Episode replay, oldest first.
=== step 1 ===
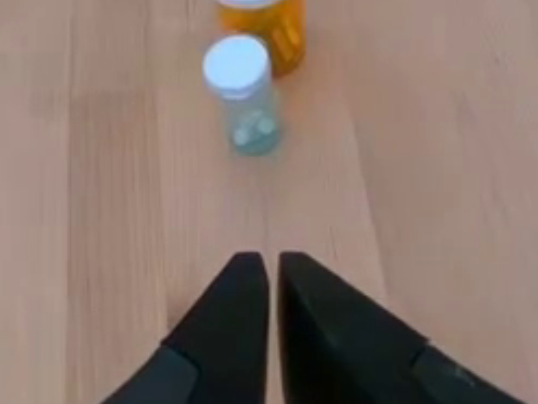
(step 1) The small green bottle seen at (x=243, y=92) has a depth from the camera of 0.28m.
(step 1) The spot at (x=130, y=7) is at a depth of 0.38m.
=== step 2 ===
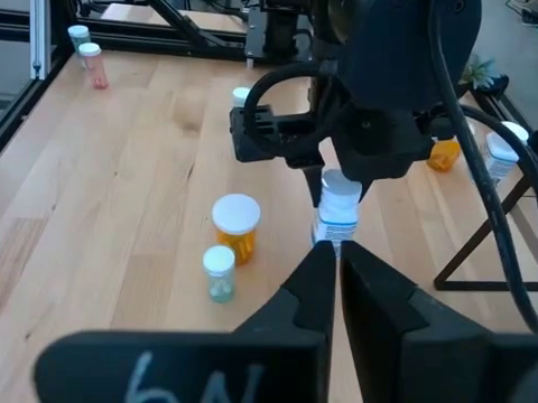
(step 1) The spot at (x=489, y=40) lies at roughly 0.34m from the camera.
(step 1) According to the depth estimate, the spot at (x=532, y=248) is 0.30m from the camera.
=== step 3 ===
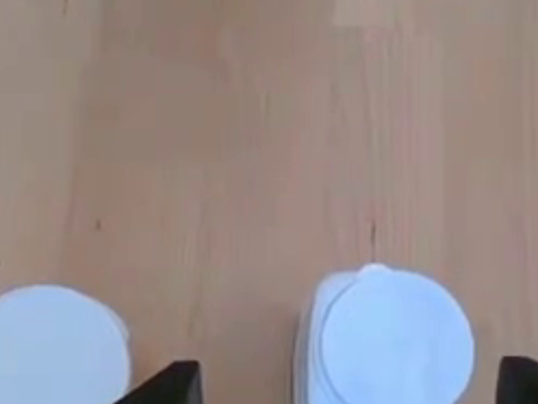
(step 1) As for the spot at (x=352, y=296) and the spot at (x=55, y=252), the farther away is the spot at (x=55, y=252).
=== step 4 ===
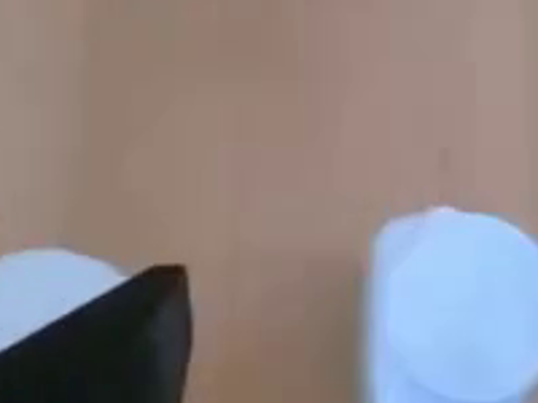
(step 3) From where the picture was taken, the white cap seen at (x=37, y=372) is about 0.18m away.
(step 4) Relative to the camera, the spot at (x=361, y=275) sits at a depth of 0.26m.
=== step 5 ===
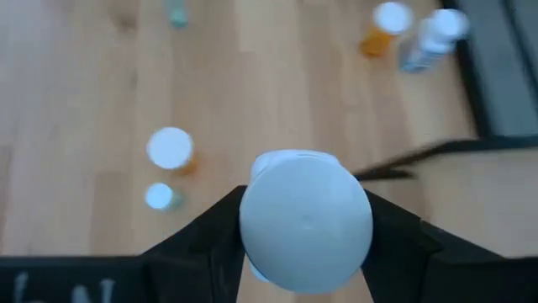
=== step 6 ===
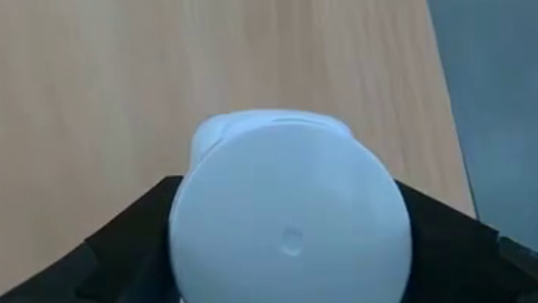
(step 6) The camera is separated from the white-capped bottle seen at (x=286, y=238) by 0.08m.
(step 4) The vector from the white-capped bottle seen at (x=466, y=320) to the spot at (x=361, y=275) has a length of 0.09m.
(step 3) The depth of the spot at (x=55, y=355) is 0.18m.
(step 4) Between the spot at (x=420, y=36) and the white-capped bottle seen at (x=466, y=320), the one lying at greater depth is the spot at (x=420, y=36).
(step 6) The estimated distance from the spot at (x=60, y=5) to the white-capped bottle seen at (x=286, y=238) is 0.15m.
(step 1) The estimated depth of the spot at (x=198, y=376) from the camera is 0.07m.
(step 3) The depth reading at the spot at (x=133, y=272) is 0.26m.
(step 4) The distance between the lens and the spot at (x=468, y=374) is 0.17m.
